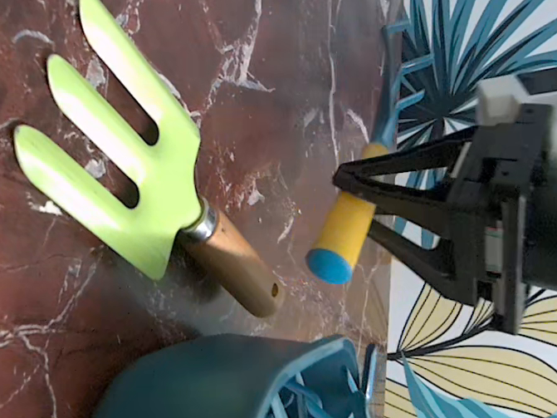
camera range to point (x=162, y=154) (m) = 0.222
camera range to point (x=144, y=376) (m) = 0.202
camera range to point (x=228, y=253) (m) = 0.259
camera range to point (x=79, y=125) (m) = 0.182
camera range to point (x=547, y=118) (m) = 0.319
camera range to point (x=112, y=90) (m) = 0.202
